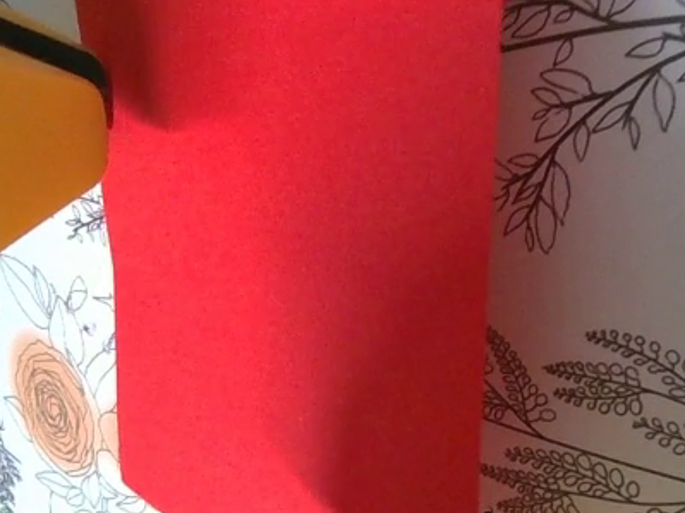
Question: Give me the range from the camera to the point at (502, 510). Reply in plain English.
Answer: The range from the camera to the point at (502, 510) is 0.101 meters.

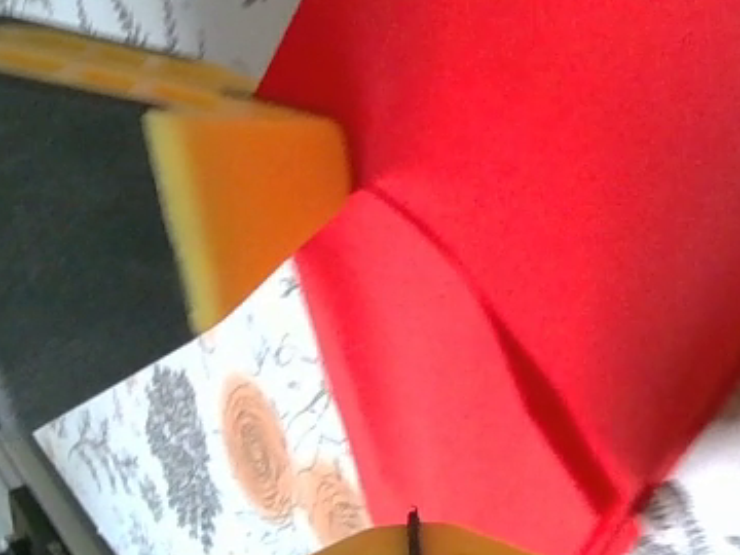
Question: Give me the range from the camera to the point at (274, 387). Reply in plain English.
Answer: The range from the camera to the point at (274, 387) is 0.205 meters.

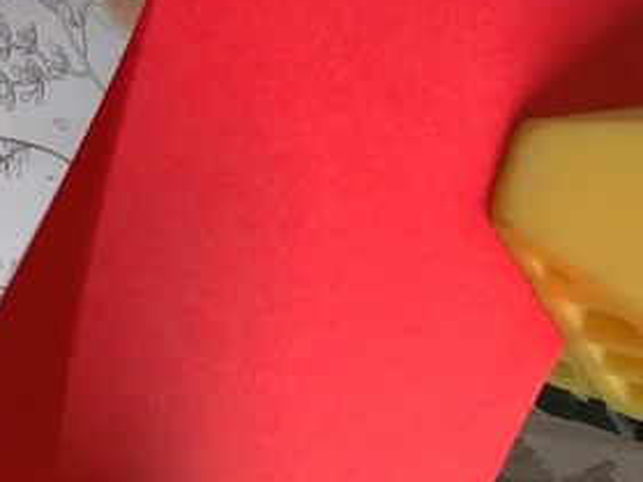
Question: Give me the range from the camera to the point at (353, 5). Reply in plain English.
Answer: The range from the camera to the point at (353, 5) is 0.101 meters.

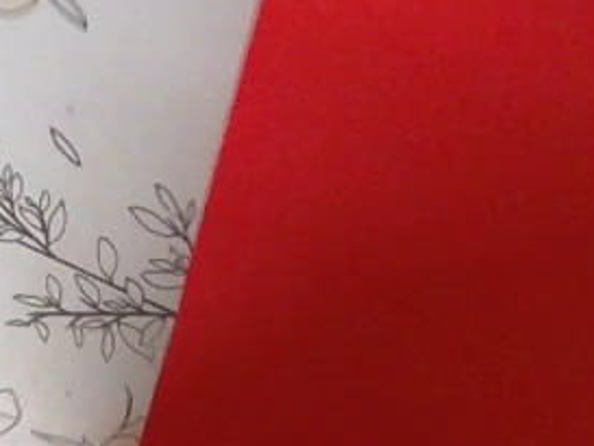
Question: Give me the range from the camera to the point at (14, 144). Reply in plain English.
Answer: The range from the camera to the point at (14, 144) is 0.108 meters.

